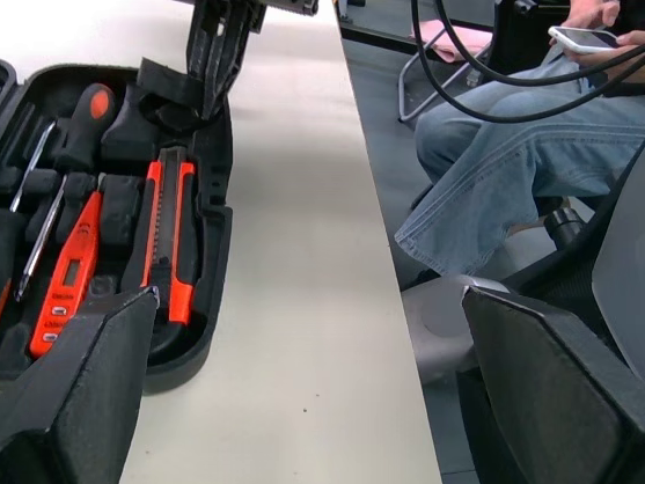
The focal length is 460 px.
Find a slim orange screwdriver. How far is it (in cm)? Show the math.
Location: (66, 278)
Edges: (54, 269), (88, 282)
Size in pixels = sqrt((88 - 54)^2 + (282 - 269)^2) = 36 px
Actual size: about 1.7 cm
Distance = focal length * actual size / size in pixels = 460 * 1.7 / 36 = 21.7 cm
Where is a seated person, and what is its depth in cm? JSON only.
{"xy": [506, 149], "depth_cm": 77.3}
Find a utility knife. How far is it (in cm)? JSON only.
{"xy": [173, 237], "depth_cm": 24.3}
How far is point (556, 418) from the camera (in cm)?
7.1
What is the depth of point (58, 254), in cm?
23.9
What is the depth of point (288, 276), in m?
0.263
